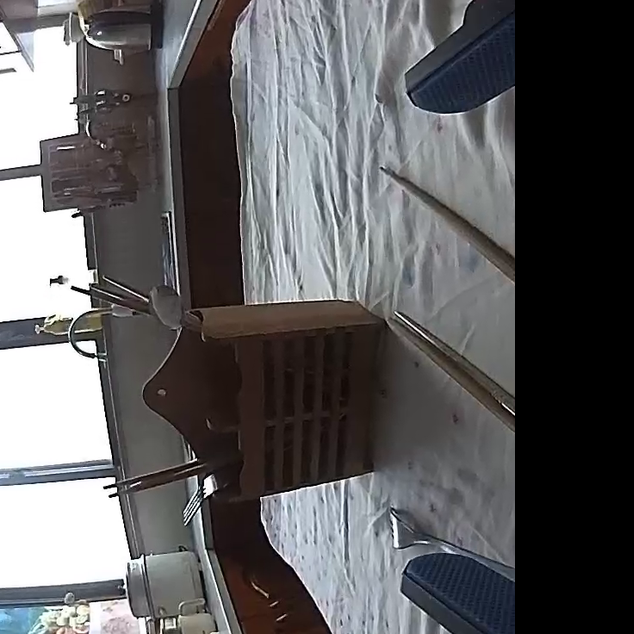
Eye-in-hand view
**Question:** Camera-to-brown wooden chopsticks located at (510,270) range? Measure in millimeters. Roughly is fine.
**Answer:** Around 232 millimeters.

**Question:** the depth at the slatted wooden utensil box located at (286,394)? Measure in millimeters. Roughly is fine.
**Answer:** Depth: 381 millimeters.

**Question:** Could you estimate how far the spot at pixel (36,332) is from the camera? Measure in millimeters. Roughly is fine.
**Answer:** Around 1917 millimeters.

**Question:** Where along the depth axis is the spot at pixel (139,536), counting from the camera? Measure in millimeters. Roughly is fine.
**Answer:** I'd say 2091 millimeters.

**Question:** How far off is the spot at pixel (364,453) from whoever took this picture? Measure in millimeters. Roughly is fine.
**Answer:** The depth is 417 millimeters.

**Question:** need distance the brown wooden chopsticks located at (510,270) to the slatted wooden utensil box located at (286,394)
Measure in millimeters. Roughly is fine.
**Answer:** I get 196 millimeters.

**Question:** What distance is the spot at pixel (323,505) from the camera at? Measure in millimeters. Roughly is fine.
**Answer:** Close to 537 millimeters.

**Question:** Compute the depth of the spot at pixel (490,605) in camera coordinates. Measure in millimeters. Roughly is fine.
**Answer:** Its depth is about 82 millimeters.

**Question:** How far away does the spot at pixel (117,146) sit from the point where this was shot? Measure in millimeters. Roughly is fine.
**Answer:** Maybe 1701 millimeters.

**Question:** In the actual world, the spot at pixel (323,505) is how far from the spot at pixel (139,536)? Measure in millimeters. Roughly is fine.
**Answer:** approx 1812 millimeters

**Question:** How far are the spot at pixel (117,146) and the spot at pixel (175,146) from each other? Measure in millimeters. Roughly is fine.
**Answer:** Approximately 479 millimeters.

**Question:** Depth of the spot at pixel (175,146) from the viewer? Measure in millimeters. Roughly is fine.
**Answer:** 1324 millimeters, roughly.

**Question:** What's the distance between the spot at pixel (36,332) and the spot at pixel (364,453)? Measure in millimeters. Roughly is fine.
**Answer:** Roughly 1769 millimeters.

